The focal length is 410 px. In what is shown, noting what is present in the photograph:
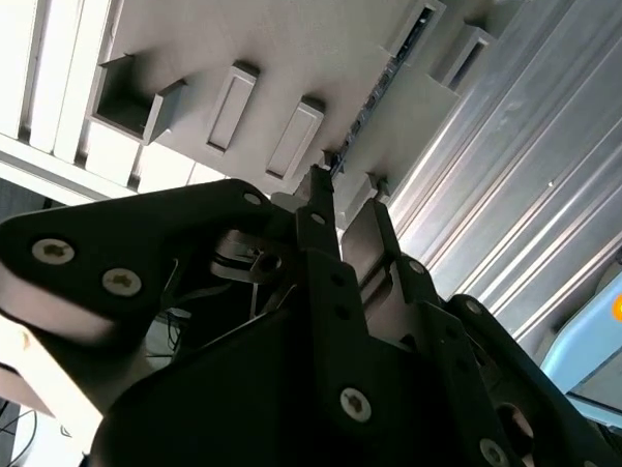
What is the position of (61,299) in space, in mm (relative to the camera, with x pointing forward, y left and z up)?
(65, 40, -11)

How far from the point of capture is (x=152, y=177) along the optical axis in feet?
1.009

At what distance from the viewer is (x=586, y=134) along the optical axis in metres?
0.281

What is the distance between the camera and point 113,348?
0.231 ft

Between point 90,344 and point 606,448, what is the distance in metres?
0.108

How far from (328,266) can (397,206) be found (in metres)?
0.226

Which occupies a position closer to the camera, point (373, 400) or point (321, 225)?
point (373, 400)

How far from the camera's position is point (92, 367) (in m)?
0.068

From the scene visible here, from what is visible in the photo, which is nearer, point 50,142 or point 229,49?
point 229,49

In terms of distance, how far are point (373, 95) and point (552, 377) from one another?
288 mm

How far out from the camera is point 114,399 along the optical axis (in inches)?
2.56

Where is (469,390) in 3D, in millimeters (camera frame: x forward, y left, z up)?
(81, -31, -31)

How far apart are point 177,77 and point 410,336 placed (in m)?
0.232

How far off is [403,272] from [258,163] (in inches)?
7.42

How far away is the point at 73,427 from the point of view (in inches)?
2.70

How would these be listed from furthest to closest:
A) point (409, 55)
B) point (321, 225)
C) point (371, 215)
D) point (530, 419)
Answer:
point (409, 55) > point (371, 215) > point (321, 225) > point (530, 419)

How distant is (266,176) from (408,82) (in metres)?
0.112

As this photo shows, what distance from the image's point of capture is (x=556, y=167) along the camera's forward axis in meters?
0.294

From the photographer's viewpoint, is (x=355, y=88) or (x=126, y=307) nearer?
(x=126, y=307)

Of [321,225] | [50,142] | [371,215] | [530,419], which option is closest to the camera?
[530,419]

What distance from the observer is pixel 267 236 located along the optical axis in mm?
113

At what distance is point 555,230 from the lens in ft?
1.052

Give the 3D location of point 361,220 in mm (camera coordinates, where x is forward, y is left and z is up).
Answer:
(158, -20, 5)
